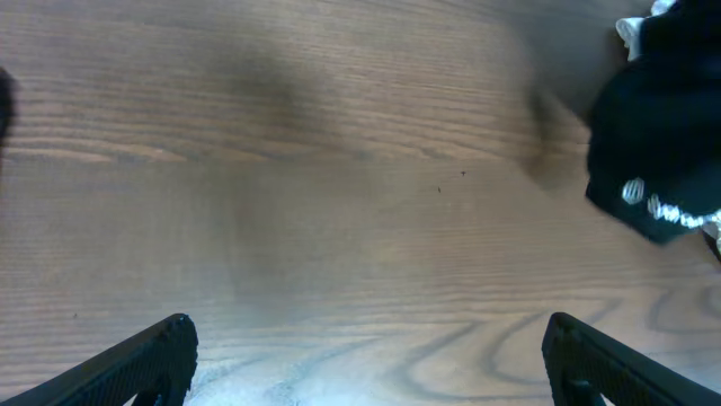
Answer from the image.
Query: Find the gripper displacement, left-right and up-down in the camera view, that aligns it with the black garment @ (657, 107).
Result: 24.0 cm right and 1.2 cm up.
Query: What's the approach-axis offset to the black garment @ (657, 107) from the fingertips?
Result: 22.9 cm.
